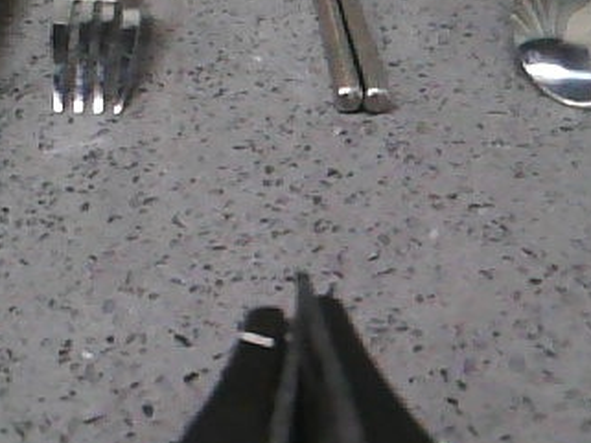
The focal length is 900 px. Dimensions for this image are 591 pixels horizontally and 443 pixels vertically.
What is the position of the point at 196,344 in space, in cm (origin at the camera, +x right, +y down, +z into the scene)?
(-1.9, 2.3, 17.2)

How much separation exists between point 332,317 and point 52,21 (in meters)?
0.154

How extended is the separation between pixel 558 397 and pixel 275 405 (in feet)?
0.313

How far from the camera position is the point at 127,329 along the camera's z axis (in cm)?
17.3

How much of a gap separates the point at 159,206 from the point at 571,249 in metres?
0.090

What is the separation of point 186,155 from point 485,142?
0.244 feet

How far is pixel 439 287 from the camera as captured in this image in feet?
0.616

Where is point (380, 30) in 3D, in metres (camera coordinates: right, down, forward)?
(0.025, -0.056, 0.264)

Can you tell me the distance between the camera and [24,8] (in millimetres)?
257

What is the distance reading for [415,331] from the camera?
0.179 meters

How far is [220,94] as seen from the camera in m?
0.232

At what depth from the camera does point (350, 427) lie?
86 millimetres

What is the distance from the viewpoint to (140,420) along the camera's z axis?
0.160 meters

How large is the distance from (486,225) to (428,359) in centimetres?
4.2

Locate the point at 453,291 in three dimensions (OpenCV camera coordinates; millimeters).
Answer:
(32, 14, 188)

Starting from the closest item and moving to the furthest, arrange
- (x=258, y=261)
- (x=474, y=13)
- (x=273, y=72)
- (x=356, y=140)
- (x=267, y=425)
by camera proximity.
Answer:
(x=267, y=425) < (x=258, y=261) < (x=356, y=140) < (x=273, y=72) < (x=474, y=13)

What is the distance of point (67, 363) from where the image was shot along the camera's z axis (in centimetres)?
16.7

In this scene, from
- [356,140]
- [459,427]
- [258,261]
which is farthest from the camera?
[356,140]

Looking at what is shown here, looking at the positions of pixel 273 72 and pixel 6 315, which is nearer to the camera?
pixel 6 315

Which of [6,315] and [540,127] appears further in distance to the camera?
[540,127]

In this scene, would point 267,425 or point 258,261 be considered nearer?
point 267,425

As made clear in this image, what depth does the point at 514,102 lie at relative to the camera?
9.50 inches

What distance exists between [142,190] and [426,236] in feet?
0.209
